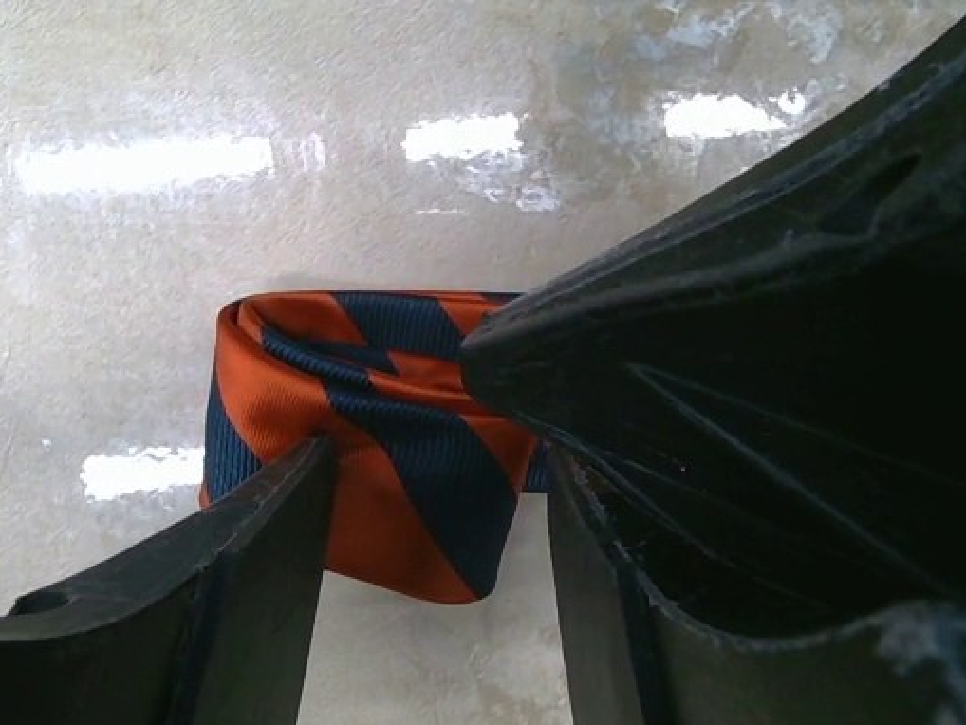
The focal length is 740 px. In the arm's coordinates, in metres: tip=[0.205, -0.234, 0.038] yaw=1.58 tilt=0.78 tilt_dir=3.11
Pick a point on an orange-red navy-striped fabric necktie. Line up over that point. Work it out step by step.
Orange-red navy-striped fabric necktie: pixel (350, 367)
Spot straight below the gripper: (438, 462)
Error right in the picture: about -0.017 m
Error up in the picture: about 0.019 m
Picture right, in the arm's axes = (cos(yaw), sin(yaw)) = (cos(1.58), sin(1.58)) = (-0.009, 1.000)
Picture up, in the arm's axes = (-sin(yaw), cos(yaw)) = (-1.000, -0.009)
Move = error right * picture right + error up * picture up = -0.017 * (-0.009, 1.000) + 0.019 * (-1.000, -0.009) = (-0.019, -0.017) m
New position = tip + move = (0.205, -0.234) + (-0.019, -0.017) = (0.186, -0.251) m
Distance to move = sqrt((-0.019)^2 + (-0.017)^2) = 0.025 m
Lined up already (within 0.02 m)? 0.025 >= 0.02, so no
